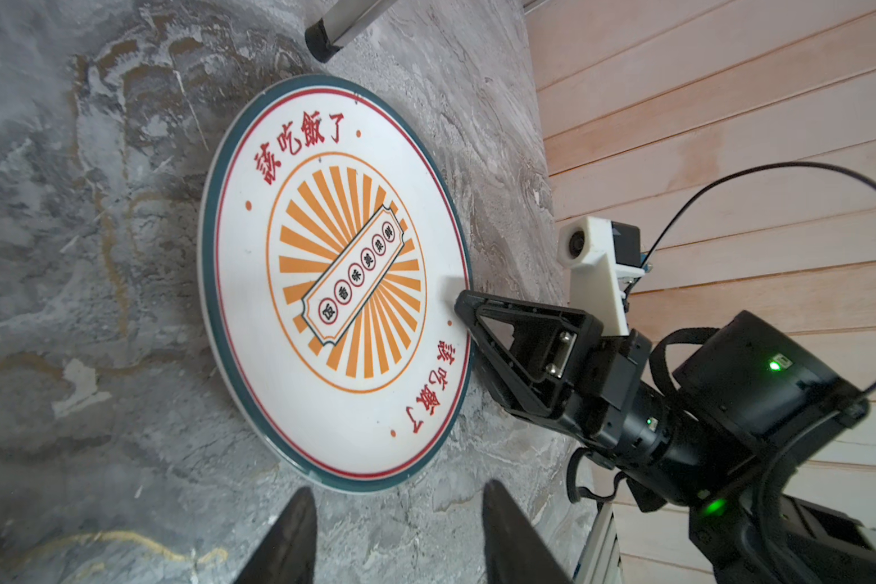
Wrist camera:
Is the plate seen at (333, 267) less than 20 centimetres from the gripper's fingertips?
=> Yes
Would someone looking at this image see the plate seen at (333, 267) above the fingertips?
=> Yes
